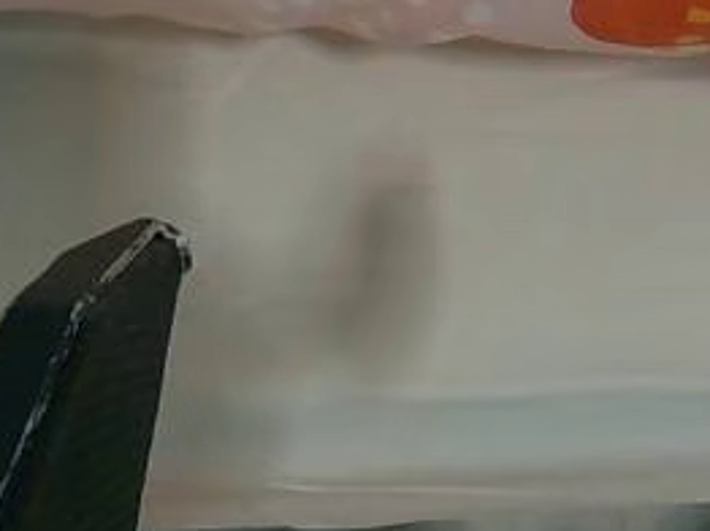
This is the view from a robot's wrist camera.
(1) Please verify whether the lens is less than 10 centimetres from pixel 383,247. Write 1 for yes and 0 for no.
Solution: 0
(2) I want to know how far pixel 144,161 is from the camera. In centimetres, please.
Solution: Approximately 28.7 centimetres
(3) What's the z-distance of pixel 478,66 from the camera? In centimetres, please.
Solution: Approximately 26.4 centimetres
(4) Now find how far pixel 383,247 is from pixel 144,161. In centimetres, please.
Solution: Approximately 6.7 centimetres
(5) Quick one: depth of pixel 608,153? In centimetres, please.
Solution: Approximately 25.8 centimetres
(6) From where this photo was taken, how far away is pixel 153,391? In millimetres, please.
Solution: Approximately 105 millimetres
